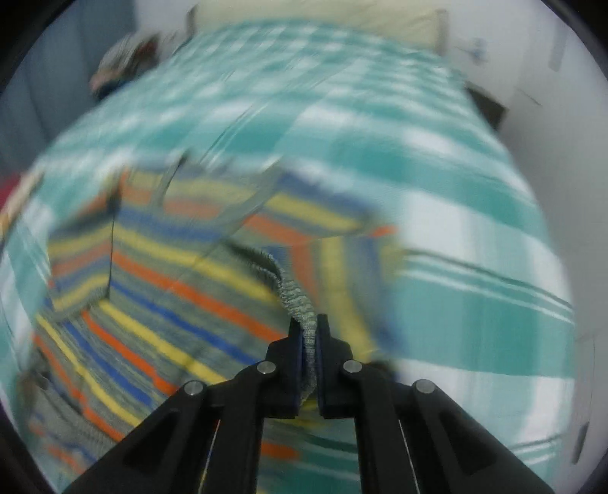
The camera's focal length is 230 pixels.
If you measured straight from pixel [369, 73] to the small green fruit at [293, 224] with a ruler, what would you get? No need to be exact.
I can't find the small green fruit in this picture.
does the striped sweater at [159, 288] sit closer to the lens than pixel [262, 93] does
yep
How much distance separates the camera from pixel [309, 431]? No need to be exact.
12 centimeters
